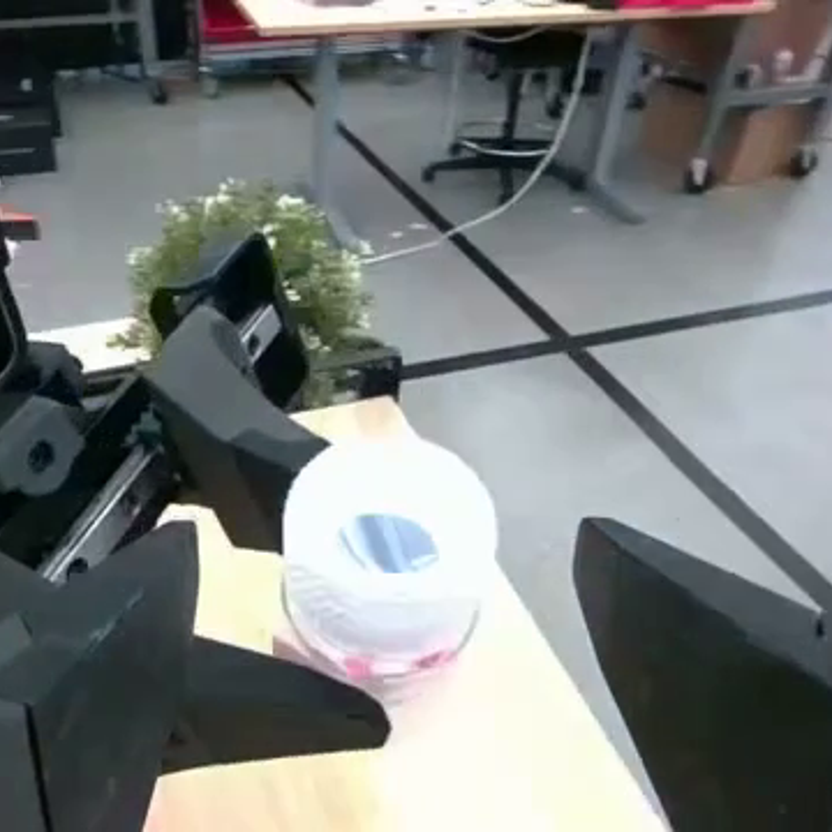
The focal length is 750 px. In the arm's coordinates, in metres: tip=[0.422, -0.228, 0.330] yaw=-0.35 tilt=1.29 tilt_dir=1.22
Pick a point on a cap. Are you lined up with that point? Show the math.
Cap: pixel (384, 537)
Where the gripper would land if lowered straight down: (384, 547)
Offset right in the image ~ 0.000 m
Offset up in the image ~ 0.002 m
Image right, in the arm's axes = (cos(yaw), sin(yaw)) = (cos(-0.35), sin(-0.35)) = (0.939, -0.343)
Image up, in the arm's axes = (-sin(yaw), cos(yaw)) = (0.343, 0.939)
Move = offset right * image right + offset up * image up = 0.000 * (0.939, -0.343) + 0.002 * (0.343, 0.939) = (0.001, 0.002) m
Goal = tip + move = (0.422, -0.228) + (0.001, 0.002) = (0.423, -0.226) m
Length of the move = sqrt(0.001**2 + 0.002**2) = 0.002 m
Lined up (within 0.02 m)? 0.002 < 0.02, so yes
